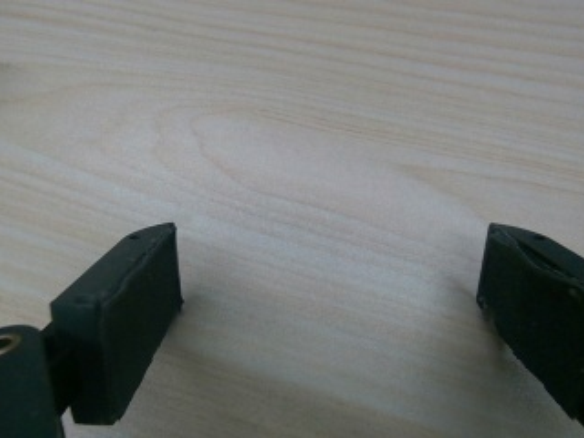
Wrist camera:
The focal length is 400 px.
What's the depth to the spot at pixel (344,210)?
0.116 metres
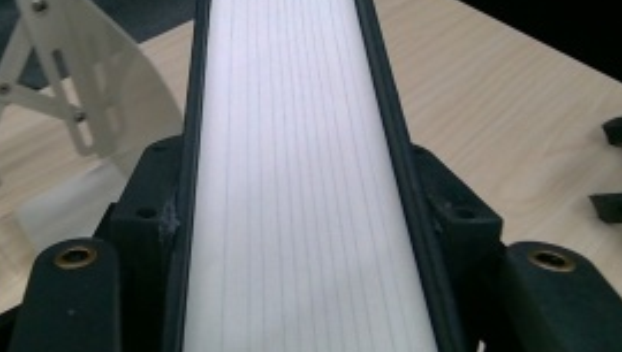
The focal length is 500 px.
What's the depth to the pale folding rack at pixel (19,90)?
0.295 metres
